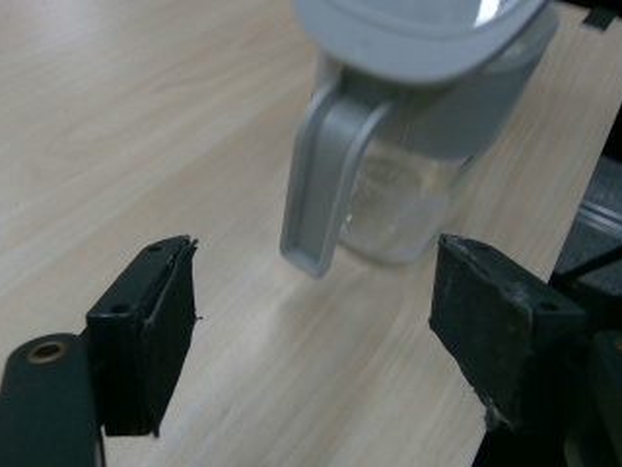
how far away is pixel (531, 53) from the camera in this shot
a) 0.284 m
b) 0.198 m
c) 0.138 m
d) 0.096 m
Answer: c
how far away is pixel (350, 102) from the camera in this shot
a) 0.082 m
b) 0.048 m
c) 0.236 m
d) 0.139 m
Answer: d
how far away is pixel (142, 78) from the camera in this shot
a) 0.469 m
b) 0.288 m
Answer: b
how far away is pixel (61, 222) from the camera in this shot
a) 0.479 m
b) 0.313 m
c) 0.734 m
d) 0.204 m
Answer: d
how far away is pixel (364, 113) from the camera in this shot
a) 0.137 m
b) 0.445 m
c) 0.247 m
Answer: a
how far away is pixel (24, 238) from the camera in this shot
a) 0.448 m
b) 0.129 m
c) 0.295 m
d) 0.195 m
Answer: d
